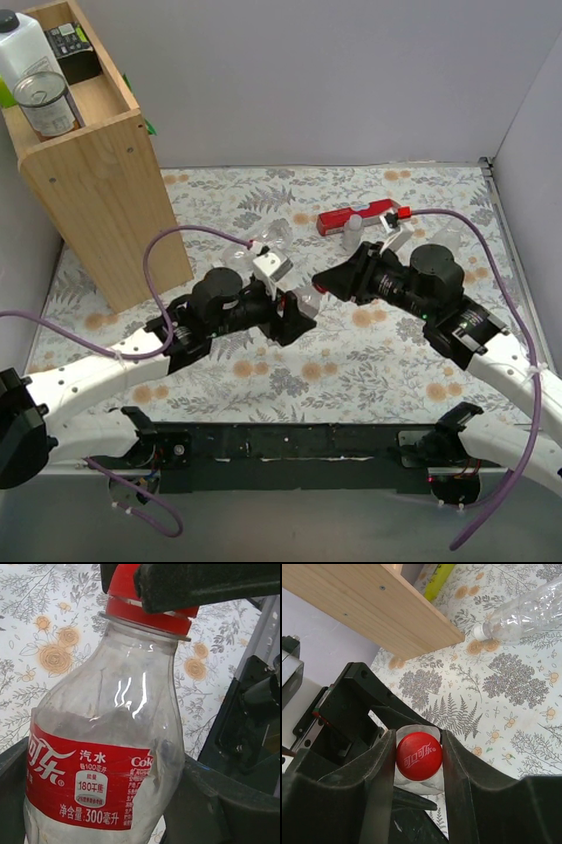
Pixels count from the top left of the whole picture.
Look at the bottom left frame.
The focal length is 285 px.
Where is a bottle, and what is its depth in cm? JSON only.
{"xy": [105, 750], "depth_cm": 8.5}
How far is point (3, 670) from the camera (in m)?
0.34
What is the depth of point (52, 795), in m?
0.09
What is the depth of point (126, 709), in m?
0.09
